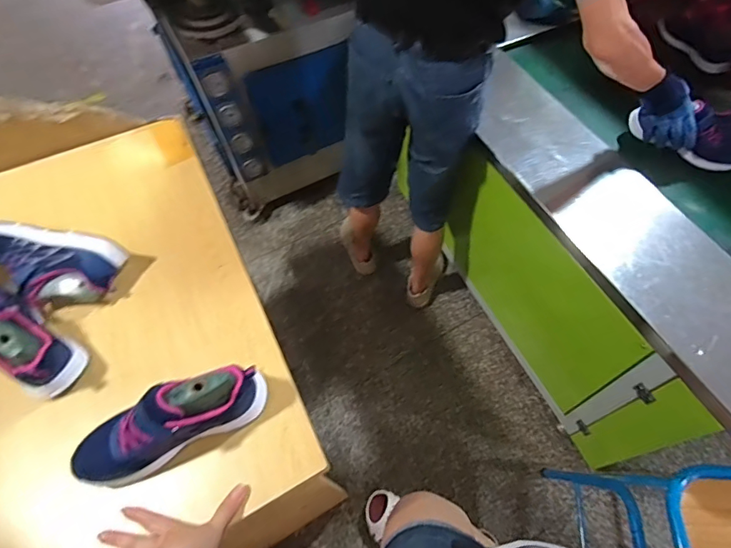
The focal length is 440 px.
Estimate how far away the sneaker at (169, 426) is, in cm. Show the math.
Edge pixels: (72, 473), (262, 374)
Real size across the view ≈ 28.1 cm
Apparent size = √((262 - 72)² + (473 - 374)²) = 214 px
Depth = focal length × real size / apparent size = 440 × 28.1 / 214 = 57.8 cm
